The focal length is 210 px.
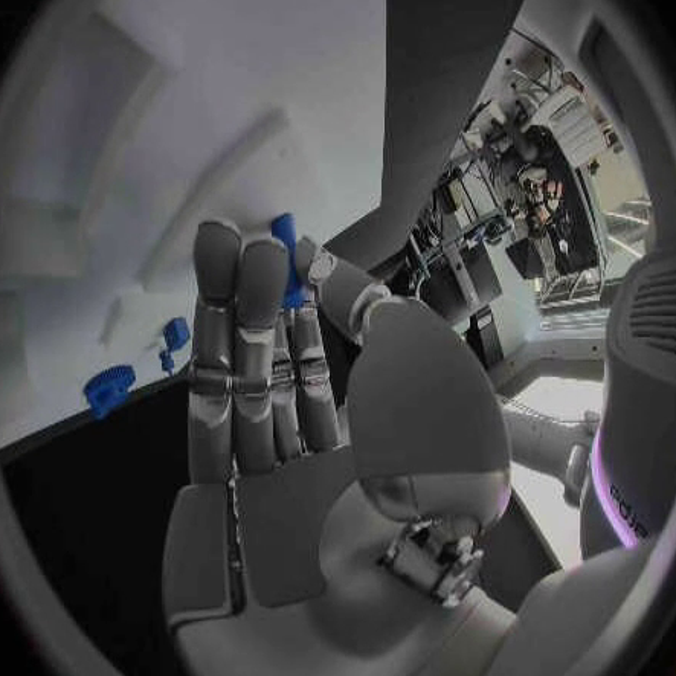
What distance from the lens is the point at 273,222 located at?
0.411ft

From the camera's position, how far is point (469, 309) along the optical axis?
1.083 meters

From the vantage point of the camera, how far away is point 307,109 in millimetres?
68

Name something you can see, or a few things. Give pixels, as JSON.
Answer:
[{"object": "gear", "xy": [109, 389]}]

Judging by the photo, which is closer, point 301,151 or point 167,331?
point 301,151

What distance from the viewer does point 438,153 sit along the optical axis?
15.7 centimetres

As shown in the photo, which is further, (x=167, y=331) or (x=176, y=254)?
(x=167, y=331)

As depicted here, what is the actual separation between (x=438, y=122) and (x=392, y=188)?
0.259 feet

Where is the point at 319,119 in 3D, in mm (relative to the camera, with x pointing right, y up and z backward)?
(-9, 83, -76)

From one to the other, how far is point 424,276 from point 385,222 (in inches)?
34.71

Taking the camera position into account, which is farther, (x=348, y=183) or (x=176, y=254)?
(x=348, y=183)

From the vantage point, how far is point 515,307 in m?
2.524

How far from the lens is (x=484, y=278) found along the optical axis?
3.351ft

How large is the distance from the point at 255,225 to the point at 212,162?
0.055m

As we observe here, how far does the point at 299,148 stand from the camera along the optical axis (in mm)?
87

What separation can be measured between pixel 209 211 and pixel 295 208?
6.2 centimetres

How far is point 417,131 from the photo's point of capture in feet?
0.386

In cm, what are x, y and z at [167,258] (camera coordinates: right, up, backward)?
(-9.9, 3.6, -9.0)
